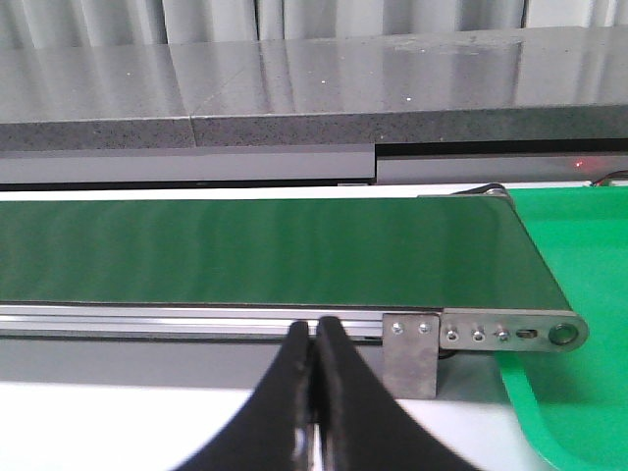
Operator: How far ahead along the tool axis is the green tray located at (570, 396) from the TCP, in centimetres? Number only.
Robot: 14.4
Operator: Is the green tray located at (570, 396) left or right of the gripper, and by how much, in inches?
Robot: right: 6.2
